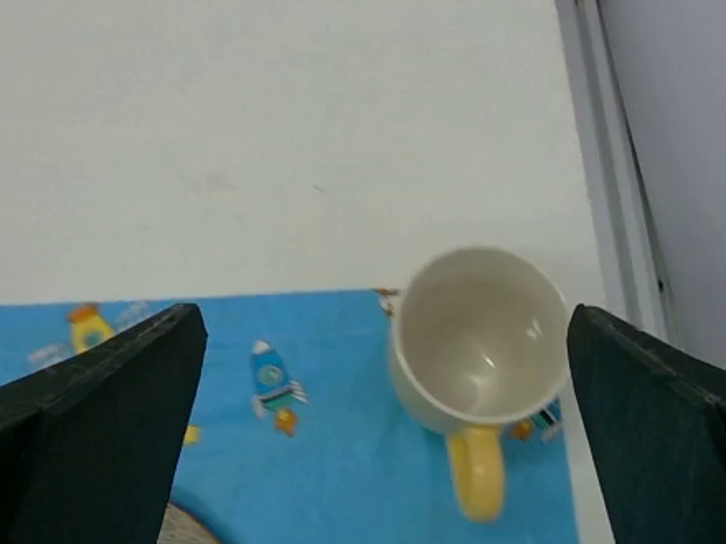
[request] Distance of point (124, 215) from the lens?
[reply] 15.8 in
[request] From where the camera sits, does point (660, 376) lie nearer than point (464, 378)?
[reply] yes
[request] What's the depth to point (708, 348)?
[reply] 16.1 in
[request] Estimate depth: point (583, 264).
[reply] 16.0 in
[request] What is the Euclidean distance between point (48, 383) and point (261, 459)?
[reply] 10.4 in
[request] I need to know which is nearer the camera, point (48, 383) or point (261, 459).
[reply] point (48, 383)
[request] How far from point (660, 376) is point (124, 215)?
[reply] 14.3 in
